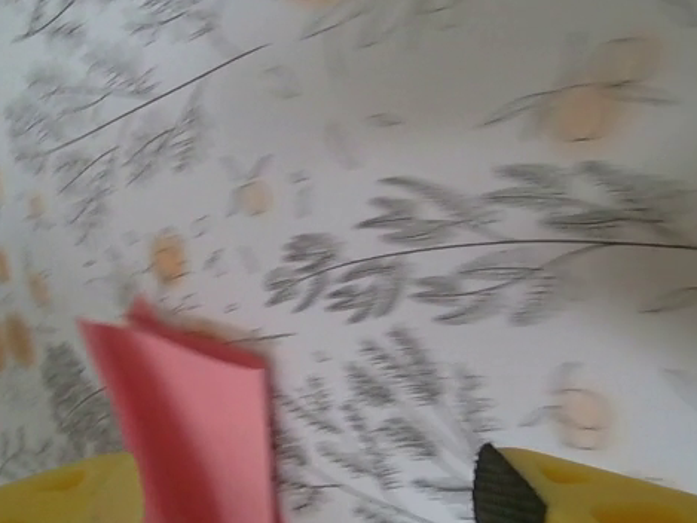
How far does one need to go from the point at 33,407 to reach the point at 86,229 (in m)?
0.13

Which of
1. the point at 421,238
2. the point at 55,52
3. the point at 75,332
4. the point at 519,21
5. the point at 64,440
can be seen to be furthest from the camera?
the point at 64,440

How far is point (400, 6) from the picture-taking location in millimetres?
128

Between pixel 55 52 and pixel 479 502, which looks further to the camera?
pixel 55 52

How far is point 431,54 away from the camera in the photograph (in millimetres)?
126

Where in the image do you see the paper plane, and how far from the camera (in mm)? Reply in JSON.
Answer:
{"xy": [196, 464], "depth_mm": 201}

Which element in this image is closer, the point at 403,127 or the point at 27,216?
the point at 403,127

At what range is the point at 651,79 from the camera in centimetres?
10.4

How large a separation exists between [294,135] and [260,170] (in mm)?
16

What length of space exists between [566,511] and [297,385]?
4.31 inches

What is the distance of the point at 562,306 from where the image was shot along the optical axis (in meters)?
0.12

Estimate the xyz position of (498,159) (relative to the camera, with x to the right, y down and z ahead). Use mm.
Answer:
(31, -21, 123)

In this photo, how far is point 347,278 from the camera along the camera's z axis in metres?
0.15

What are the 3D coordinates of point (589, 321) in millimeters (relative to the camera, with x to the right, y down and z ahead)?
(48, 12, 119)

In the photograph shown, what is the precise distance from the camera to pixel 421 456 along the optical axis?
0.496 ft

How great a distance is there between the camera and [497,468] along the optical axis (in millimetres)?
87

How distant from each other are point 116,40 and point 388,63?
106 mm

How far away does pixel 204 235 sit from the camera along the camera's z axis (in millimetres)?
181
